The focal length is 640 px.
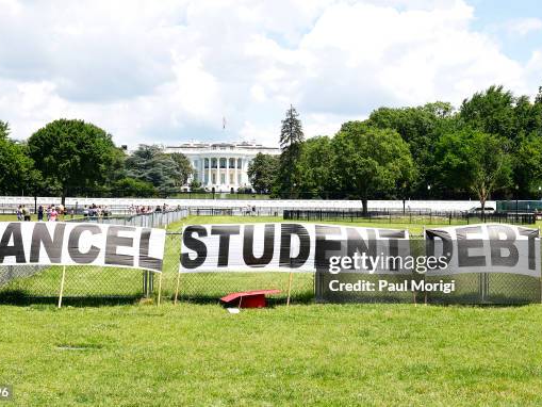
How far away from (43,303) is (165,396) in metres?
7.19

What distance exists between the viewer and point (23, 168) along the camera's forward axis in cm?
7683

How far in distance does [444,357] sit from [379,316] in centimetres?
310

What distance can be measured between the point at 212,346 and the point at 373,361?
2528 mm

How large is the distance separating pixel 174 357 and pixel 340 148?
63.4m

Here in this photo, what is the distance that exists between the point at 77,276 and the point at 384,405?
39.7 ft

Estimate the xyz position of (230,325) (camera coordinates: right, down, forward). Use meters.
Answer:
(-0.74, 2.24, 11.67)

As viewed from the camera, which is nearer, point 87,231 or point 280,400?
point 280,400

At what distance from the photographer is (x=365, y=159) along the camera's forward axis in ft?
231

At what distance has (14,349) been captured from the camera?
31.6 ft

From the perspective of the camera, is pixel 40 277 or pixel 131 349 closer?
pixel 131 349

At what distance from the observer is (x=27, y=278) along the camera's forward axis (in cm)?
1639

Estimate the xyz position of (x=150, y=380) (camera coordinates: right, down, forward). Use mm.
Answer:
(-1543, 2273, 8141)

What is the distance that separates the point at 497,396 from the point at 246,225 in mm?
7387

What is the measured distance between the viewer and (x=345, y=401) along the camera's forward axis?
743 cm

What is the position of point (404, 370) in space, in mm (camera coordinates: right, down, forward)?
(1833, 2296, 8821)

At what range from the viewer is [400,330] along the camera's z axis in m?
11.3

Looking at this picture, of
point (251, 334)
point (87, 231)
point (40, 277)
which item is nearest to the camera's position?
point (251, 334)

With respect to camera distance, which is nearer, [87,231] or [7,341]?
[7,341]

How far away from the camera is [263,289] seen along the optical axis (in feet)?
53.2

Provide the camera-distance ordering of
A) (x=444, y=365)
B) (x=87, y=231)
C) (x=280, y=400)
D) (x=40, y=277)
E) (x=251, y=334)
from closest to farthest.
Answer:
(x=280, y=400) → (x=444, y=365) → (x=251, y=334) → (x=87, y=231) → (x=40, y=277)

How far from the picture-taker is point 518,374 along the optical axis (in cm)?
868

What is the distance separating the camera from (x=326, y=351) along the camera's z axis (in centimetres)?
986
